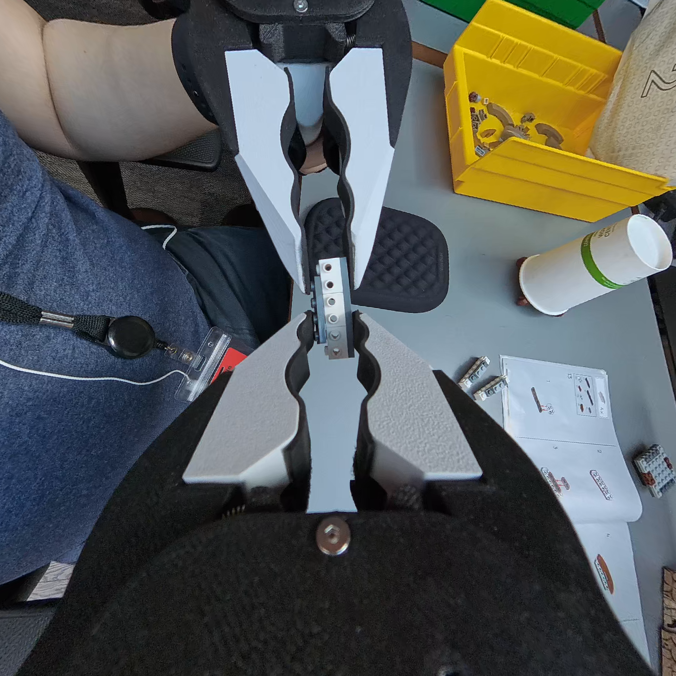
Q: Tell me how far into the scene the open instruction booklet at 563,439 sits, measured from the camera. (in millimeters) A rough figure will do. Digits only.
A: 359
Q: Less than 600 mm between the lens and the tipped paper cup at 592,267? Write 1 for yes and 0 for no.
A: 1
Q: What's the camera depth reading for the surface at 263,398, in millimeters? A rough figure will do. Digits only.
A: 84
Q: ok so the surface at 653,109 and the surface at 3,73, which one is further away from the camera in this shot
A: surface at 653,109
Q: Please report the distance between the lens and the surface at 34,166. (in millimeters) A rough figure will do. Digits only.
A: 205
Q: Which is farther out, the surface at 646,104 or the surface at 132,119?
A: surface at 646,104
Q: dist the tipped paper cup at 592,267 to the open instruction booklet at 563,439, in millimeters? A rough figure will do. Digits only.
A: 212
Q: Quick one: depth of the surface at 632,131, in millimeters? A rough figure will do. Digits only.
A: 384
